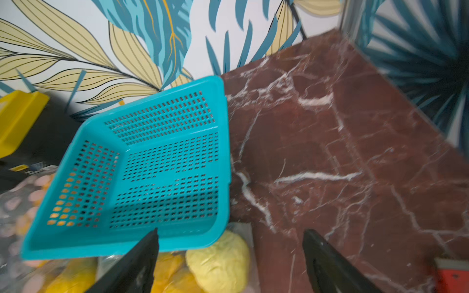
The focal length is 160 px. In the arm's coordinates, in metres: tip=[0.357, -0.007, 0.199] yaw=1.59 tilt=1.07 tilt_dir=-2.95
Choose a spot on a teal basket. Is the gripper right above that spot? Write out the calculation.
Teal basket: pixel (144, 175)
Where the gripper would land: (269, 252)
Error right in the image ~ -0.272 m
Error up in the image ~ 0.146 m
Image right, in the arm's axes = (cos(yaw), sin(yaw)) = (cos(1.59), sin(1.59)) = (-0.019, 1.000)
Image up, in the arm's axes = (-sin(yaw), cos(yaw)) = (-1.000, -0.019)
Move = error right * image right + error up * image up = -0.272 * (-0.019, 1.000) + 0.146 * (-1.000, -0.019) = (-0.141, -0.275) m
New position = tip + move = (0.357, -0.007) + (-0.141, -0.275) = (0.216, -0.282) m
Distance to move = sqrt((-0.141)**2 + (-0.275)**2) = 0.309 m
Lined up (within 0.02 m)? 0.309 >= 0.02, so no
